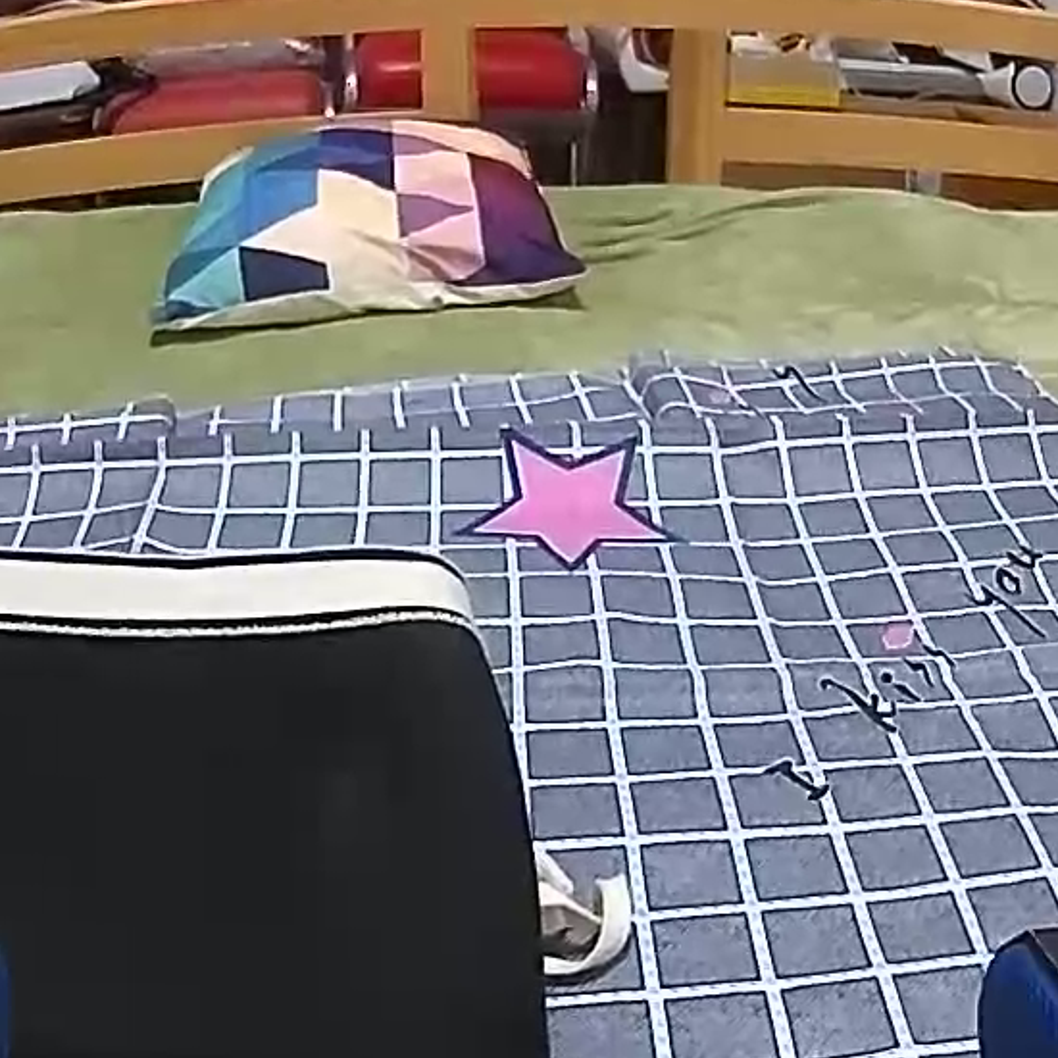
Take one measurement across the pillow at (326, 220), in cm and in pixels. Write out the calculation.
Physical size ≈ 32.1 cm
Endpoints: (183, 234), (545, 201)
Size in pixels = √((545 − 183)² + (234 − 201)²) = 364 px
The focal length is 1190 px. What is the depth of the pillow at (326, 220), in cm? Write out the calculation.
Depth = focal length × physical size / size in pixels = 1190 × 32.1 / 364 = 104.9 cm
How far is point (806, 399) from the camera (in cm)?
81.6
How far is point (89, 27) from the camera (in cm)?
111.2
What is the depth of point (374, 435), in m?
0.722
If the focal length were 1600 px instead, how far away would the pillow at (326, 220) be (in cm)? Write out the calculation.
Depth = focal length × physical size / size in pixels = 1600 × 32.1 / 364 = 141.1 cm
